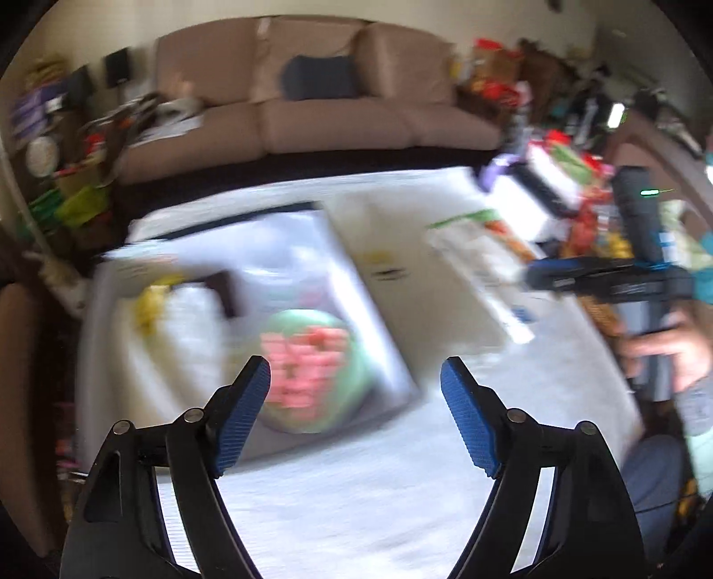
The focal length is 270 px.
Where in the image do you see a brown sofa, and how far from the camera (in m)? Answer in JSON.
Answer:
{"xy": [312, 107], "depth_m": 0.981}

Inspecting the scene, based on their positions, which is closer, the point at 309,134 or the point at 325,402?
the point at 325,402

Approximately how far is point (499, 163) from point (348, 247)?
0.508 m

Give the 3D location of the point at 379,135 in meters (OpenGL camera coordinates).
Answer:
(0.102, 0.625, -1.002)

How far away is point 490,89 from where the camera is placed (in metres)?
1.477

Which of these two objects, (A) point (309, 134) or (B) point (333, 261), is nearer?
(B) point (333, 261)

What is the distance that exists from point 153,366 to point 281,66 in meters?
1.356

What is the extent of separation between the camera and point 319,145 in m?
0.945

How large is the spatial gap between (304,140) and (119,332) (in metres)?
0.901

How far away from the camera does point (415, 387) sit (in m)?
0.323

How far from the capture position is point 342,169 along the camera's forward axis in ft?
3.423

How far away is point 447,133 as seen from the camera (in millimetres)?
1106

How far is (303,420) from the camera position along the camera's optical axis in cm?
23.9

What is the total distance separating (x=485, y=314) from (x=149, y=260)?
0.506m

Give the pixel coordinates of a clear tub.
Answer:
[290,272]

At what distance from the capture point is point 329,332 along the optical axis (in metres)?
0.297

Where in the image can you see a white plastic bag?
(187,339)

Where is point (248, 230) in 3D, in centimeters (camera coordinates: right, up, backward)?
(-13.6, 7.4, -33.0)

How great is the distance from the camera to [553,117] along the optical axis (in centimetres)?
170.8

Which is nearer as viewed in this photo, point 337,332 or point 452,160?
point 337,332
